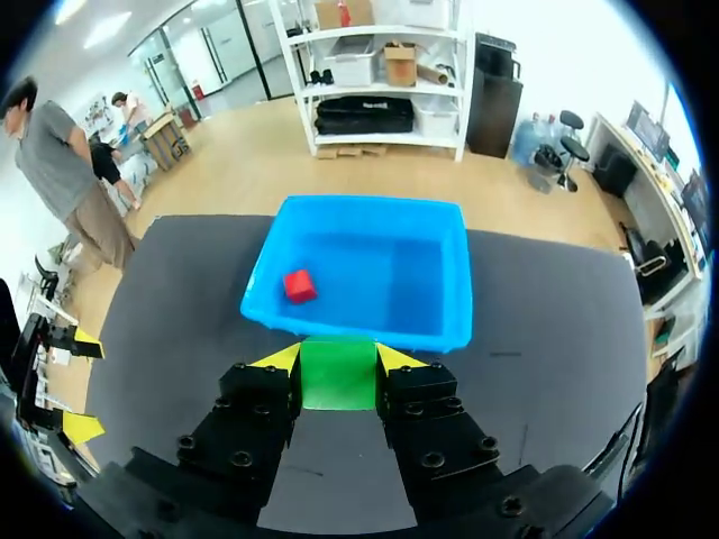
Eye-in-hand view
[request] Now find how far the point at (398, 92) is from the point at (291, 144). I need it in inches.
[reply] around 40.0 inches
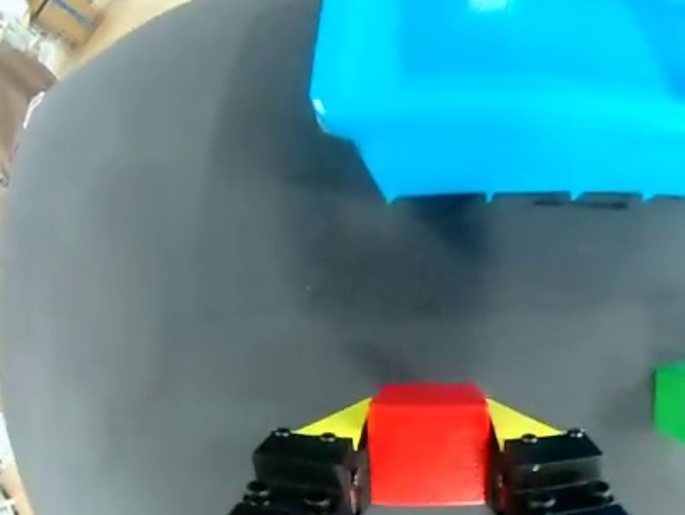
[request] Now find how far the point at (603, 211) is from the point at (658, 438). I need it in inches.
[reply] around 4.0 inches
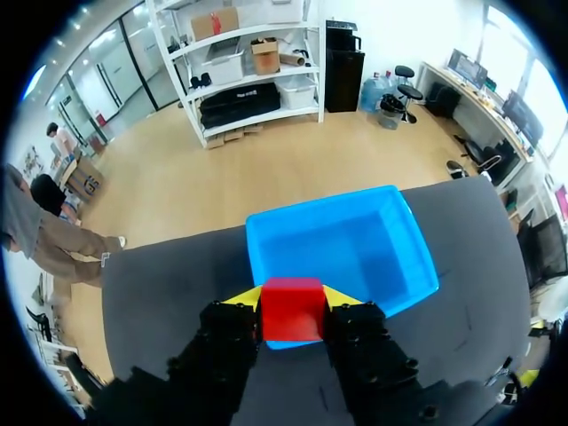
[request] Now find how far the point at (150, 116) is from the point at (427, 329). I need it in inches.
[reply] around 144.6 inches
